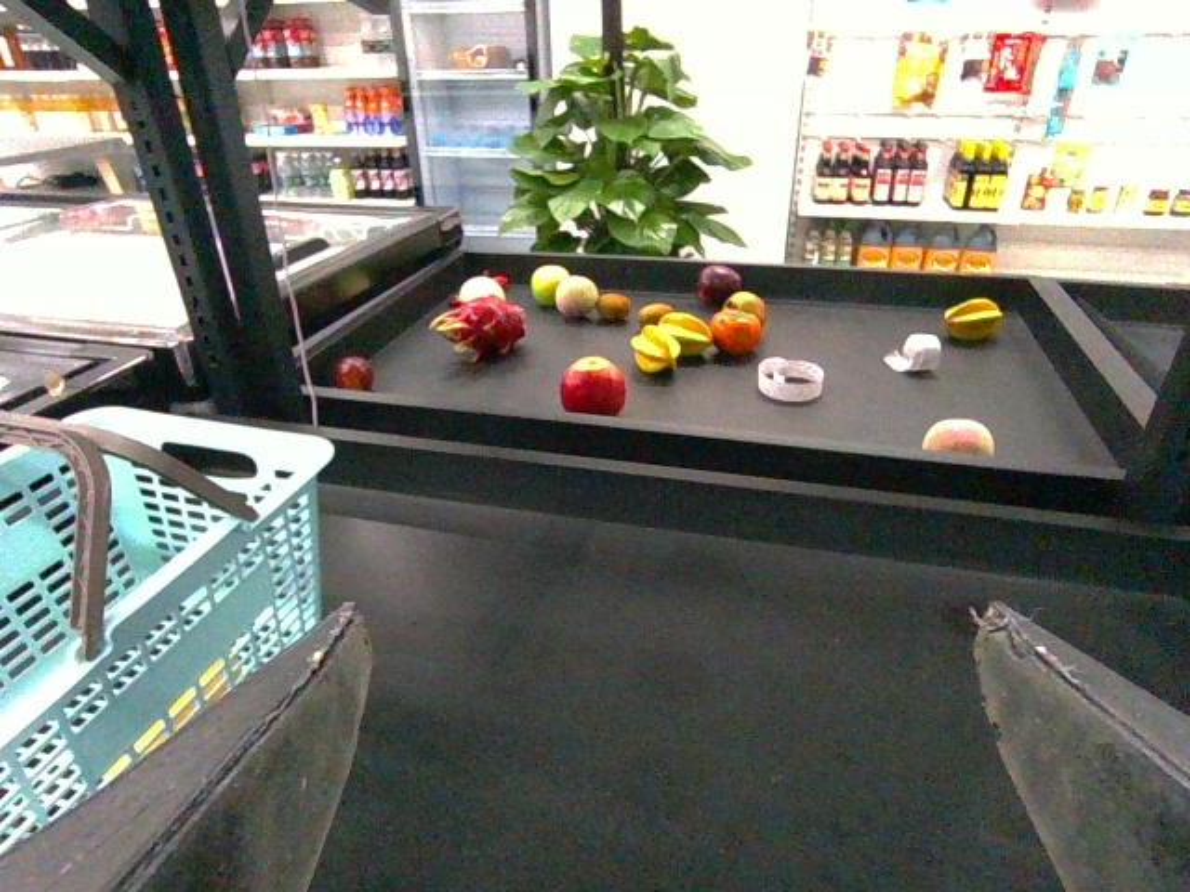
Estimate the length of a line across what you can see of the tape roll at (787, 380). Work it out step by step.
Actual size ≈ 9.5 cm
Opposite edges: (759, 380), (822, 380)
Apparent size = 822 - 759 = 63 px
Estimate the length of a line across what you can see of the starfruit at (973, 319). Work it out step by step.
Actual size ≈ 9.6 cm
Opposite edges: (945, 319), (1003, 319)
Apparent size = 1003 - 945 = 58 px
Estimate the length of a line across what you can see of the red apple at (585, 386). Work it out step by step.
Actual size ≈ 9.4 cm
Opposite edges: (560, 386), (625, 386)
Apparent size = 625 - 560 = 65 px
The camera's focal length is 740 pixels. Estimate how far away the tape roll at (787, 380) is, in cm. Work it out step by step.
Depth = focal length × actual size / apparent size = 740 × 9.5 / 63 = 111.6 cm
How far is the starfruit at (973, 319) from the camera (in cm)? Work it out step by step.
Depth = focal length × actual size / apparent size = 740 × 9.6 / 58 = 122.5 cm
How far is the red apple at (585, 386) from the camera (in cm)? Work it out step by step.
Depth = focal length × actual size / apparent size = 740 × 9.4 / 65 = 107.0 cm
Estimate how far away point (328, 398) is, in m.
1.01
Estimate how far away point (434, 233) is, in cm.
160.1
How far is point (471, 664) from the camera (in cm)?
66.6
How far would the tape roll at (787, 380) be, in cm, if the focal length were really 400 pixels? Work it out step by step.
Depth = focal length × actual size / apparent size = 400 × 9.5 / 63 = 60.3 cm
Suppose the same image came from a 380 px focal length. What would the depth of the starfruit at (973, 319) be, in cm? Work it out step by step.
Depth = focal length × actual size / apparent size = 380 × 9.6 / 58 = 62.9 cm
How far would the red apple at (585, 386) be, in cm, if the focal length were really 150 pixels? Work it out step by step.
Depth = focal length × actual size / apparent size = 150 × 9.4 / 65 = 21.7 cm
